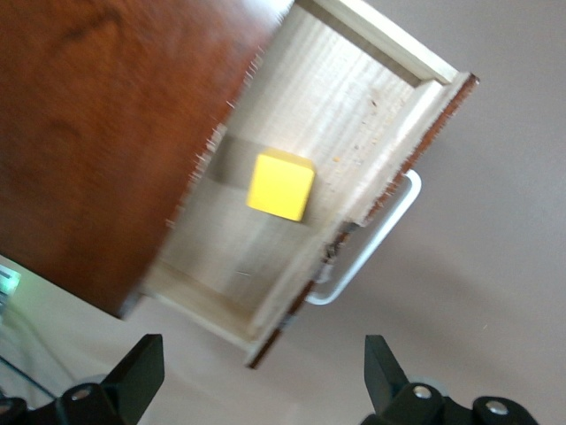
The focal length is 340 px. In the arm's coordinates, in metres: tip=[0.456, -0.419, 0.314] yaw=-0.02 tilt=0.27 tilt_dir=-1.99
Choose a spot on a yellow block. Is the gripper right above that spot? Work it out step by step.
Yellow block: at (280, 185)
Where the gripper would land: (302, 183)
Offset right in the picture ≈ -0.010 m
Offset up in the picture ≈ 0.040 m
Picture right, in the arm's axes = (cos(yaw), sin(yaw)) = (cos(-0.02), sin(-0.02)) = (1.000, -0.020)
Picture up, in the arm's axes = (-sin(yaw), cos(yaw)) = (0.020, 1.000)
Move = offset right × picture right + offset up × picture up = -0.010 × (1.000, -0.020) + 0.040 × (0.020, 1.000) = (-0.009, 0.040) m
Goal = tip + move = (0.456, -0.419) + (-0.009, 0.040) = (0.447, -0.379) m
Length of the move = √((-0.009)² + 0.040²) = 0.041 m
Lined up (within 0.02 m)? 0.041 ≥ 0.02, so no
